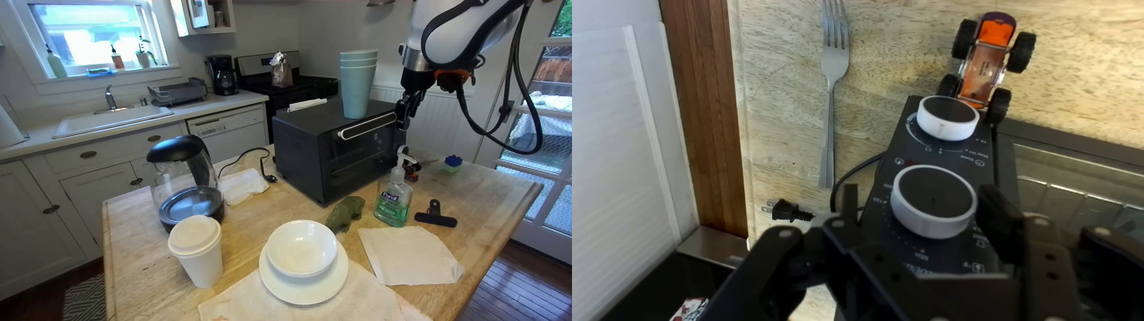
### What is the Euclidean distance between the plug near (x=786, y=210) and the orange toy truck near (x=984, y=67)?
about 27.8 cm

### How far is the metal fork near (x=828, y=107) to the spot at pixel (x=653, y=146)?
about 150.3 cm

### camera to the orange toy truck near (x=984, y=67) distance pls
about 25.1 cm

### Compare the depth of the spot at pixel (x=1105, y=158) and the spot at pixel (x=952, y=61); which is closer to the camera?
the spot at pixel (x=1105, y=158)

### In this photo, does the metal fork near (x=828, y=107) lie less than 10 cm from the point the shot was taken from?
no

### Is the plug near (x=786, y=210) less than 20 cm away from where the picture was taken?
no

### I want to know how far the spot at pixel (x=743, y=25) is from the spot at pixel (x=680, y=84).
about 142.9 cm

